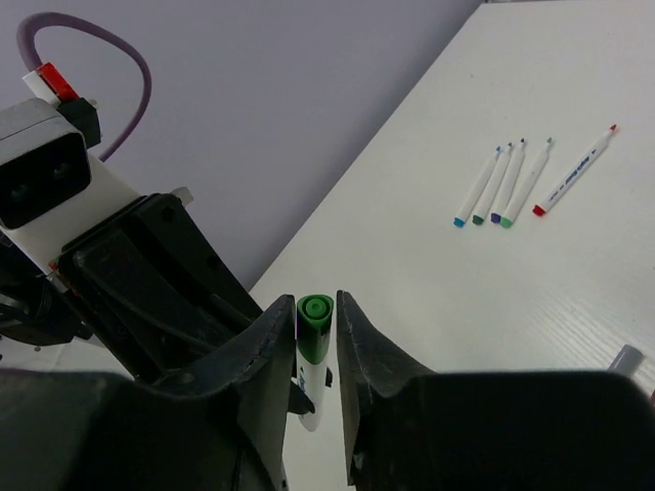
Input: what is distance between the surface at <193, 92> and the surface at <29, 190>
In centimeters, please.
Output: 55.8 centimeters.
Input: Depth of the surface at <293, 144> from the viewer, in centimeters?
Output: 75.7 centimeters.
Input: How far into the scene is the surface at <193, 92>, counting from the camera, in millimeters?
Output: 667 millimeters.
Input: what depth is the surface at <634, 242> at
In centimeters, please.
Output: 33.1 centimeters.
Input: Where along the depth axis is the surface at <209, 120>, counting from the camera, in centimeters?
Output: 69.5 centimeters.
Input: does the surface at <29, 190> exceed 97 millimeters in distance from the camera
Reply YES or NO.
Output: YES.
